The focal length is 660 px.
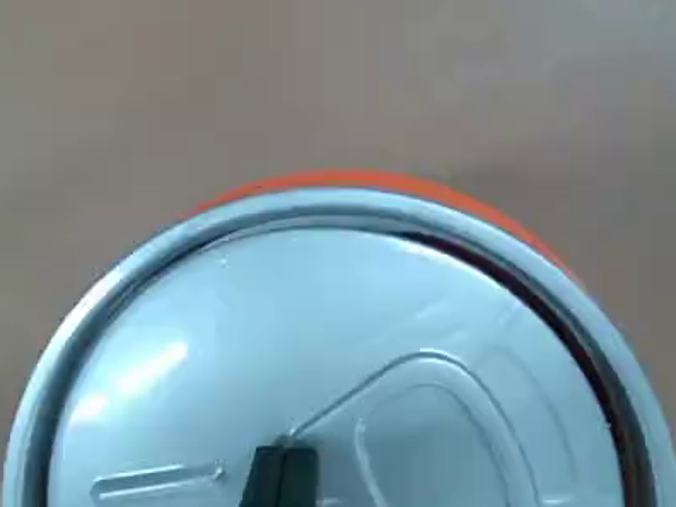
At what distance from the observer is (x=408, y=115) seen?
0.355 meters

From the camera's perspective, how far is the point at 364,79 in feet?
1.167

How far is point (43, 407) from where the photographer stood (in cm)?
16.0

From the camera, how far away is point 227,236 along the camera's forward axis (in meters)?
0.158

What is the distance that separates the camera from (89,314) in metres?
0.157

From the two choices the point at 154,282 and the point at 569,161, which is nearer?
the point at 154,282

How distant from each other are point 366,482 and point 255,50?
266 mm

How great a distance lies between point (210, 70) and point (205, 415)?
24.9cm

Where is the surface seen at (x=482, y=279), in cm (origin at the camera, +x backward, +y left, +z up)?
(-15.4, -3.3, -0.6)

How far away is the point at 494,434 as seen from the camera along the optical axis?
156mm

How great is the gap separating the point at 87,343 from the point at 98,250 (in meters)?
0.221

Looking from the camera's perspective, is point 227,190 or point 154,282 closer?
point 154,282

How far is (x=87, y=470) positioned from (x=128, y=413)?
0.018m

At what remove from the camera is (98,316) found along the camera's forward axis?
0.159 metres

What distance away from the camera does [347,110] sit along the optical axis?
1.170 feet

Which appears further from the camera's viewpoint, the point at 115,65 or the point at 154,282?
the point at 115,65

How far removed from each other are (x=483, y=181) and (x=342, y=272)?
21.6 centimetres

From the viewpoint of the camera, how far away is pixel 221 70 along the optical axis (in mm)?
360

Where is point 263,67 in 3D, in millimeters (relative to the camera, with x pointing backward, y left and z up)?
(-359, 41, 102)

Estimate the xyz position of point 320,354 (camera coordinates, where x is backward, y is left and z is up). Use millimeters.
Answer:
(-156, 4, -24)

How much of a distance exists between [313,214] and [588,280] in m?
0.239
